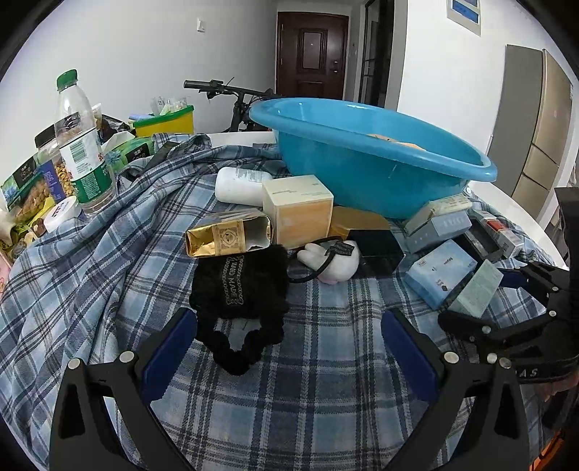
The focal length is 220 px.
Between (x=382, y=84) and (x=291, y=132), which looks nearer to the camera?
(x=291, y=132)

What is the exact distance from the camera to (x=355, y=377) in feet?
0.387

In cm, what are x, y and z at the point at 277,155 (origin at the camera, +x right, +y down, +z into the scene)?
(-1.7, -13.3, 31.7)

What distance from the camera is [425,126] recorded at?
1.041 feet

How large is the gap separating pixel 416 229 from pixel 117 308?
279 millimetres

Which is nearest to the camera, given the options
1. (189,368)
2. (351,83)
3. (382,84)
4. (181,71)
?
(189,368)

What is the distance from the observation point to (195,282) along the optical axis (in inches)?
5.11

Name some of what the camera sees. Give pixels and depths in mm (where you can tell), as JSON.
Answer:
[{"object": "big blue basin", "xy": [369, 159], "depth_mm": 169}, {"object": "gold packet", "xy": [228, 239], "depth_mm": 136}, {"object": "white plush toy", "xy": [335, 263], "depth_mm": 151}, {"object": "water bottle", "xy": [81, 145]}, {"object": "white tube", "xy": [241, 185], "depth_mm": 218}, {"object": "scrunchie", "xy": [242, 290], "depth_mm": 127}]

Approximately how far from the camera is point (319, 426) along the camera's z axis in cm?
9.6

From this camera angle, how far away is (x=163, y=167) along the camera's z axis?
0.224m

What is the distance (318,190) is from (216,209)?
0.124m

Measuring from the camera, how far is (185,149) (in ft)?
1.090

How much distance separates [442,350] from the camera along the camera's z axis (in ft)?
0.413

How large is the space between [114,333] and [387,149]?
0.770ft

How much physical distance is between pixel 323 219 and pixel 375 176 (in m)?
0.062

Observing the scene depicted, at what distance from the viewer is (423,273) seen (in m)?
0.157

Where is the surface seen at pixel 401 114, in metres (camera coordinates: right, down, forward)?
(0.223, -0.258, 0.345)

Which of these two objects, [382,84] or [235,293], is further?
[382,84]
